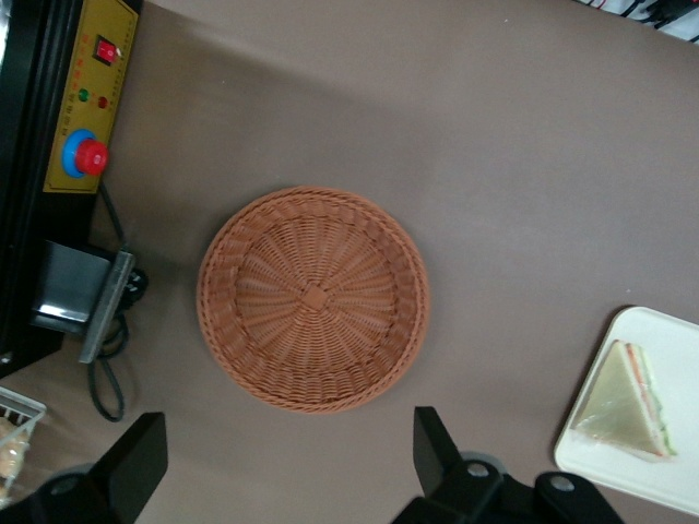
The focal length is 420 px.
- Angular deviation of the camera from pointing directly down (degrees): 9°
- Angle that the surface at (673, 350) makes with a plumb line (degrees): 90°
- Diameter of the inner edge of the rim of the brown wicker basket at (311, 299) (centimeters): 27.2 centimetres
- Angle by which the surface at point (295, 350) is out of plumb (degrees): 88°
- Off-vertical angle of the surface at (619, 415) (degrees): 3°
